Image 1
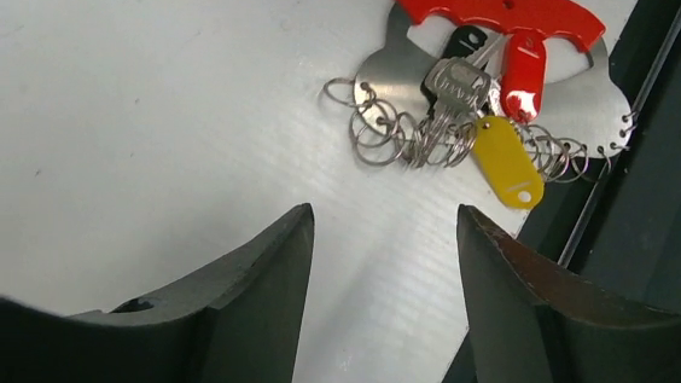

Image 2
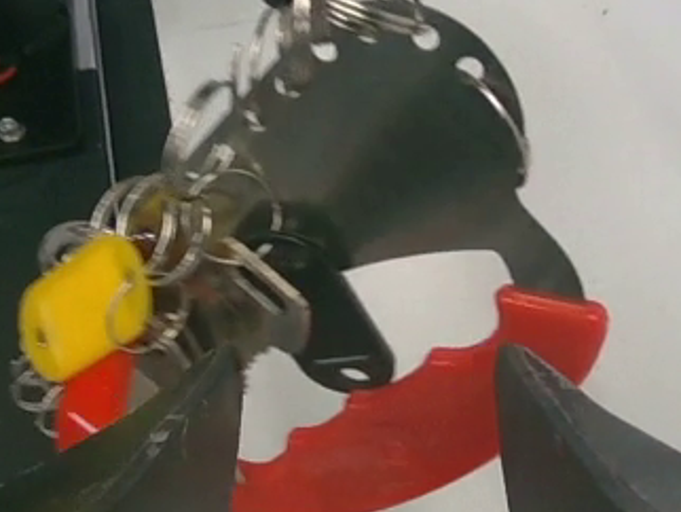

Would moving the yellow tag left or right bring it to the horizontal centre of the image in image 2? Right.
